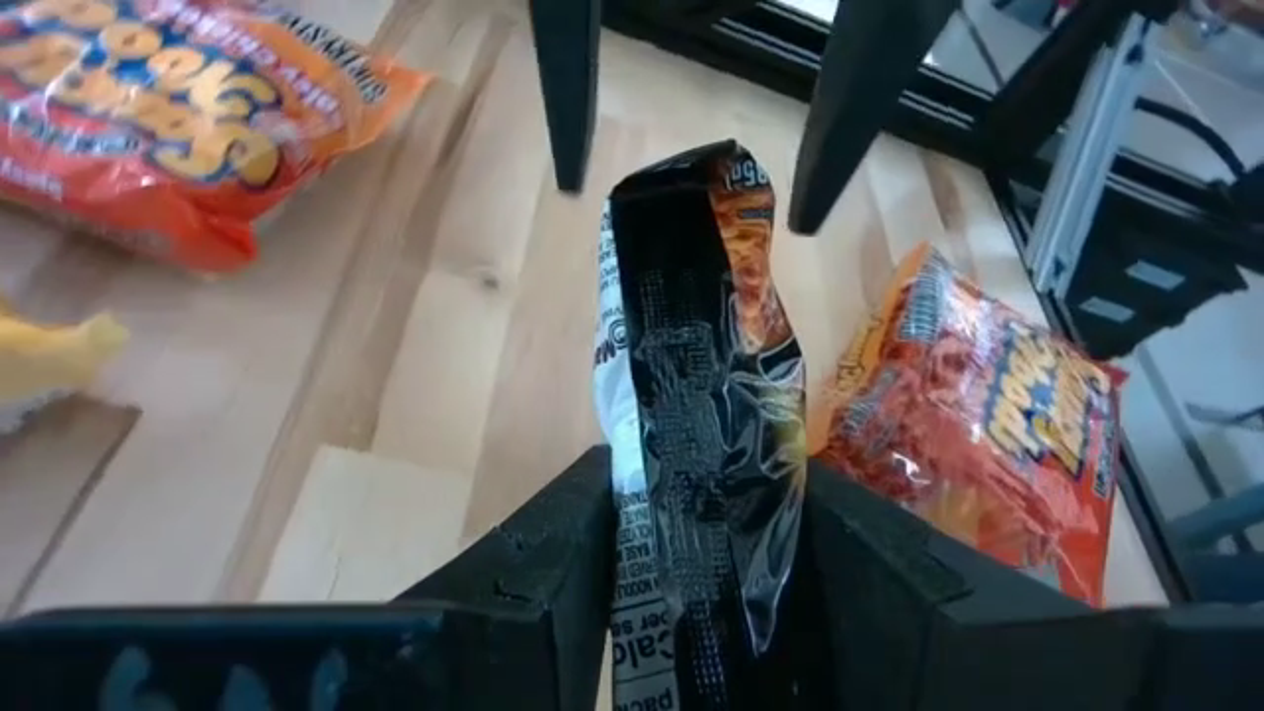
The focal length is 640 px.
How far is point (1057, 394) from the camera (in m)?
0.245
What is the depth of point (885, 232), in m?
0.337
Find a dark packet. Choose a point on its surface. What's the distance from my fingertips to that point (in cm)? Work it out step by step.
Where the fingertips would meet: pixel (697, 473), depth ~ 11.0 cm
Dark packet: pixel (690, 573), depth ~ 8.2 cm
Forward = object depth - fingertip depth = 8.2 - 11.0 = -2.8 cm
Right of the fingertips ~ -0.3 cm
Down from the fingertips ~ 0.8 cm
Total distance = sqrt(forward**2 + right**2 + down**2) = sqrt((-2.8)**2 + (-0.3)**2 + 0.8**2) = 2.9 cm
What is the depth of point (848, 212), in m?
0.335
